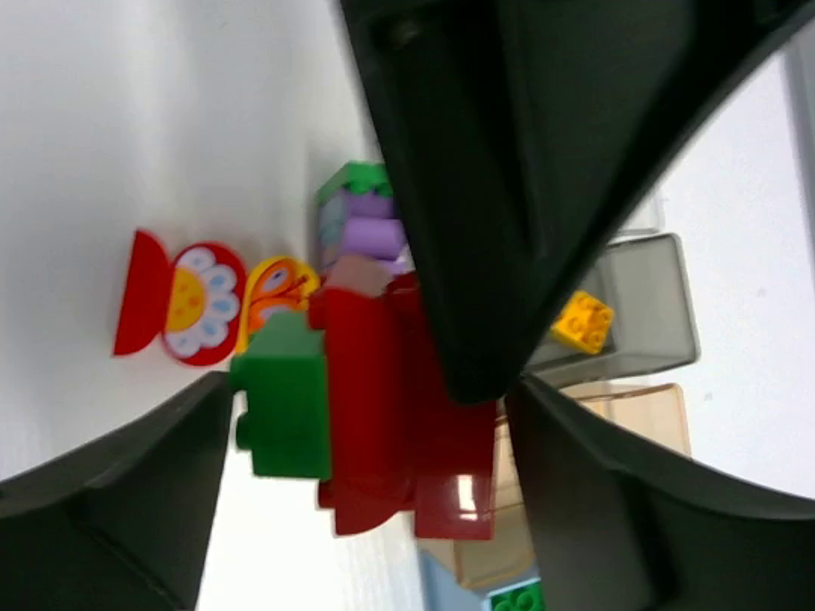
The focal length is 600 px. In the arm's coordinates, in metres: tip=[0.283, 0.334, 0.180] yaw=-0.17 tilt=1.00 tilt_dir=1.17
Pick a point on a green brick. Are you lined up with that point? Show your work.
Green brick: pixel (280, 371)
Spot straight below the gripper: (368, 385)
Gap right in the image ≈ -0.024 m
Gap up in the image ≈ 0.004 m
Image right, in the arm's axes = (cos(yaw), sin(yaw)) = (cos(-0.17), sin(-0.17)) = (0.986, -0.169)
Image up, in the arm's axes = (-sin(yaw), cos(yaw)) = (0.169, 0.986)
Move = gap right × image right + gap up × image up = -0.024 × (0.986, -0.169) + 0.004 × (0.169, 0.986) = (-0.023, 0.008) m
New position = tip + move = (0.283, 0.334) + (-0.023, 0.008) = (0.260, 0.342) m
Distance to move = √((-0.023)² + 0.008²) = 0.024 m
Lined up (within 0.02 m)? 0.024 ≥ 0.02, so no
